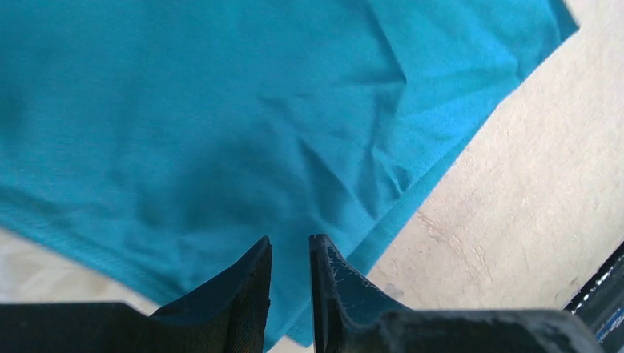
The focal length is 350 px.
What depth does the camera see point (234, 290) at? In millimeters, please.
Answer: Roughly 87 millimeters.
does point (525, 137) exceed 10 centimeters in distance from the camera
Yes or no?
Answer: Yes.
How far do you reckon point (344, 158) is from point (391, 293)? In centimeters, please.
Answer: That's roughly 10.1 centimeters.
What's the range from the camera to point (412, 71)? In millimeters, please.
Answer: Around 170 millimeters.
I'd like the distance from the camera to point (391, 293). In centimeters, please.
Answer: About 21.8 centimeters from the camera.
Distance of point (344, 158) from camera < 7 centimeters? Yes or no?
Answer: No.
